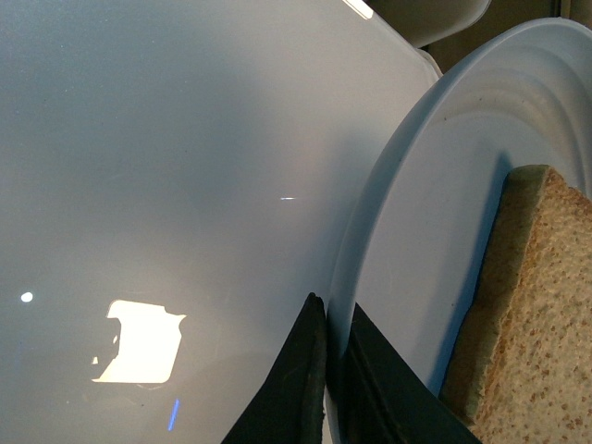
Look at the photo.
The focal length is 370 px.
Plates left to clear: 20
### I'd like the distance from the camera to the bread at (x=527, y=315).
13.2 centimeters.

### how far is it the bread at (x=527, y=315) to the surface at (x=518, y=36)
9.6 centimeters.

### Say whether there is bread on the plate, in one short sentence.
Yes, there is bread on the plate.

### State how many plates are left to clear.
20 plates

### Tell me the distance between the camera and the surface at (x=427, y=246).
12.8 centimeters.

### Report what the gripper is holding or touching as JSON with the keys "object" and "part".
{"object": "plate", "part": "rim"}

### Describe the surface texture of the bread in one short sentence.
The bread has a speckled, slightly porous tan-brown surface.

